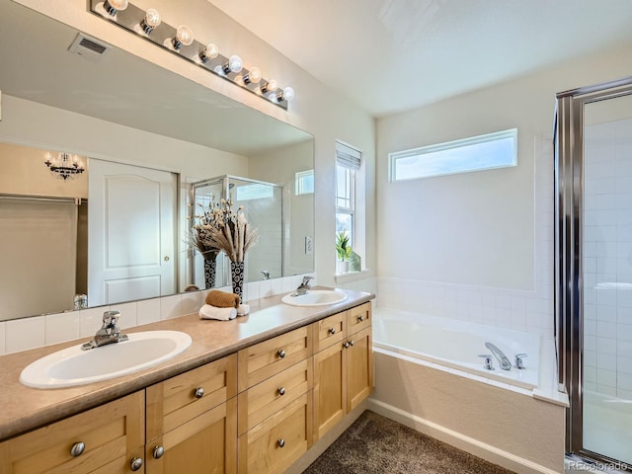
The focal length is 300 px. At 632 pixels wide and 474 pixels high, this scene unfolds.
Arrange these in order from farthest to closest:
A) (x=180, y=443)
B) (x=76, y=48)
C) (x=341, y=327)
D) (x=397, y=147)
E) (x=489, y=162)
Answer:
(x=397, y=147) → (x=489, y=162) → (x=341, y=327) → (x=76, y=48) → (x=180, y=443)

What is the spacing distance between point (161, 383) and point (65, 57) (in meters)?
1.36

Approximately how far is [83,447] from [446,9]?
2.50 metres

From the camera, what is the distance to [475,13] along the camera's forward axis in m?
1.78

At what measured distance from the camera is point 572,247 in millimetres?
1739

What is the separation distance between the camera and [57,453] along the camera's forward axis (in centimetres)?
76

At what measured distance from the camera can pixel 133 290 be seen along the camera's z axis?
4.65 ft

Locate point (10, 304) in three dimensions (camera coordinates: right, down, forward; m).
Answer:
(-1.09, 0.24, 1.09)

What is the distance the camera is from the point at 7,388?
821mm

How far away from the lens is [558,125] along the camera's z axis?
5.76 feet

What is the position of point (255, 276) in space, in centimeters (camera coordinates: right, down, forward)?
(-41, 26, 203)

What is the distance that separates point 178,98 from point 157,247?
2.62 ft

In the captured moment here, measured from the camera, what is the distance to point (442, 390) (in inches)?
76.5

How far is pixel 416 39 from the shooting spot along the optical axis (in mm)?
2016

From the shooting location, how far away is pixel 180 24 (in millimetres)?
1575

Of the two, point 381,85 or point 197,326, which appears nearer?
point 197,326

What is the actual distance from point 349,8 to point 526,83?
1709 mm

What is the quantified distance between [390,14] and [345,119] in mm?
1093

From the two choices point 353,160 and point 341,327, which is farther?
point 353,160

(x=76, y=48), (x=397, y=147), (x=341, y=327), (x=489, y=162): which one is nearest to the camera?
(x=76, y=48)

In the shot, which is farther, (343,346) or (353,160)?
(353,160)

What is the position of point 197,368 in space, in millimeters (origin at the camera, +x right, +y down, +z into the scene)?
(-409, 454, 1043)

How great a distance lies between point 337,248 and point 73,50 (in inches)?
90.2
